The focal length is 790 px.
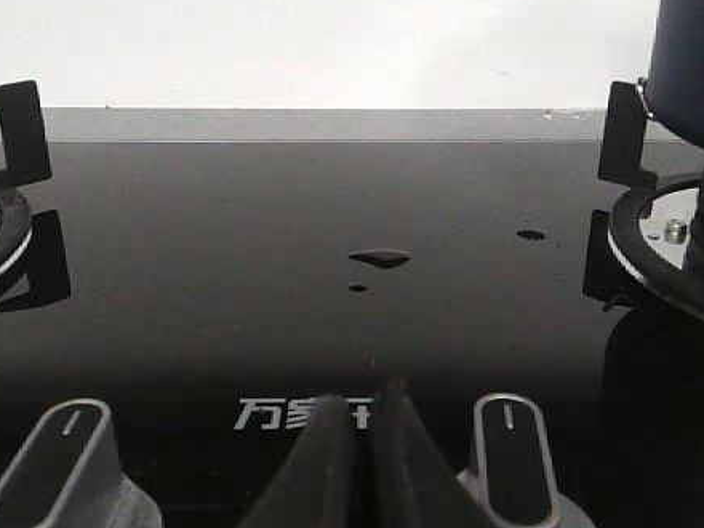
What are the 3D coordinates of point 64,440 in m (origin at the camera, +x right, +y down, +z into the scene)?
(-0.062, 0.038, 0.176)

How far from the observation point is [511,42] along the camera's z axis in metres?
0.550

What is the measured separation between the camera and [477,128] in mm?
524

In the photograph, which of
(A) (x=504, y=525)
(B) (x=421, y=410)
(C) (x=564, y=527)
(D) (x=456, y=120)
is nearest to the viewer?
(A) (x=504, y=525)

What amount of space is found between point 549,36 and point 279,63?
192mm

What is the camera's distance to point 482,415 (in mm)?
176

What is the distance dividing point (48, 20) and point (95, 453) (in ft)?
1.490

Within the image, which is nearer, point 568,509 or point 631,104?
point 568,509

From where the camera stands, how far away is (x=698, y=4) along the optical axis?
0.906ft

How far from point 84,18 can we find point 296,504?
0.534 meters

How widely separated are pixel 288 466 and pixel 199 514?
0.133m

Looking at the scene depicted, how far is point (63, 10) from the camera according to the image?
0.544 meters

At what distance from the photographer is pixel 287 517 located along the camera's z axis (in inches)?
3.18

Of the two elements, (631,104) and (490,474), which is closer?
(490,474)

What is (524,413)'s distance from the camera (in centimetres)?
17.7

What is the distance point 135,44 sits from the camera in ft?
1.819

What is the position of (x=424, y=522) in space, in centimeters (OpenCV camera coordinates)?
(0.7, 2.6, 8.1)

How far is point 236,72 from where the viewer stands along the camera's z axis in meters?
0.563

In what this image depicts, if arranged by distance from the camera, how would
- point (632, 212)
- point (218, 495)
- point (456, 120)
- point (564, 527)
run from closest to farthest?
1. point (564, 527)
2. point (218, 495)
3. point (632, 212)
4. point (456, 120)

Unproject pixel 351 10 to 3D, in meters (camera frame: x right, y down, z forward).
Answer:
(-0.001, -0.176, 0.543)

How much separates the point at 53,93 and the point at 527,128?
1.109 ft

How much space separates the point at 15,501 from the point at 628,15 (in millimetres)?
507

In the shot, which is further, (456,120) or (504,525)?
(456,120)
